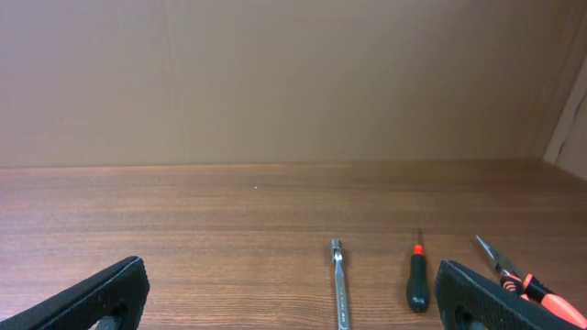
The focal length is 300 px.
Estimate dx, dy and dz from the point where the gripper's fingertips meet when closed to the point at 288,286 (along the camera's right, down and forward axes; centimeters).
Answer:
(-0.2, 10.2, 23.8)

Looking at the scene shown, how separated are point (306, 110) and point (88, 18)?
1.396 feet

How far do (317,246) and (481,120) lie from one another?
18.14 inches

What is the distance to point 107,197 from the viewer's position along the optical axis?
52.0 centimetres

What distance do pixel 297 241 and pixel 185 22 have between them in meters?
0.43

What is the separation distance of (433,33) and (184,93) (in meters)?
0.48

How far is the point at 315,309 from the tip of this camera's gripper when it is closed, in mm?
240

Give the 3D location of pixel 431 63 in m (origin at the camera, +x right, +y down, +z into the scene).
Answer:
(0.267, -0.190, 0.560)

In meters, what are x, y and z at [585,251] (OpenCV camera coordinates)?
(0.377, 0.112, 0.378)

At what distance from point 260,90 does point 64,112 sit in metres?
0.40

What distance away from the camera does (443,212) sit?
18.20 inches

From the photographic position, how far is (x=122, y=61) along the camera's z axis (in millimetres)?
555

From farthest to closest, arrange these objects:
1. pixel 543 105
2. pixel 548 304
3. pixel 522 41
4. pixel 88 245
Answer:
pixel 543 105, pixel 522 41, pixel 88 245, pixel 548 304

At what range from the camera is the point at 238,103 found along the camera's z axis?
0.59 m

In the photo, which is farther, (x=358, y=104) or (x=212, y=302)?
(x=358, y=104)

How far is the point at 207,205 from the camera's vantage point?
489 mm

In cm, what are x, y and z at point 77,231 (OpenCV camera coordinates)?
(-31.2, 9.9, 43.2)

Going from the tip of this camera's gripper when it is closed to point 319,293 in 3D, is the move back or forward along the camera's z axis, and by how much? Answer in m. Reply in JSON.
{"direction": "forward", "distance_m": 0.228}

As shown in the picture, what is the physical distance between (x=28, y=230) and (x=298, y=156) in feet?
1.53

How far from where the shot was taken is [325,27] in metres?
0.53

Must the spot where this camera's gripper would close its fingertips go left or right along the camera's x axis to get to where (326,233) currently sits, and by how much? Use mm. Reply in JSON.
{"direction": "right", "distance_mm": 50}

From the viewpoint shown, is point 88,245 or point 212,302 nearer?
point 212,302

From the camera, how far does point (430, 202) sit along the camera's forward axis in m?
0.49

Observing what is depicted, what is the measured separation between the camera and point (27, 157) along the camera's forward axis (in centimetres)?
63.6

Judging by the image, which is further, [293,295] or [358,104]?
[358,104]

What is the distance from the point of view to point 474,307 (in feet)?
0.25

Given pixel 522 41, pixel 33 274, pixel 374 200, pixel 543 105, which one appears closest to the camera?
pixel 33 274
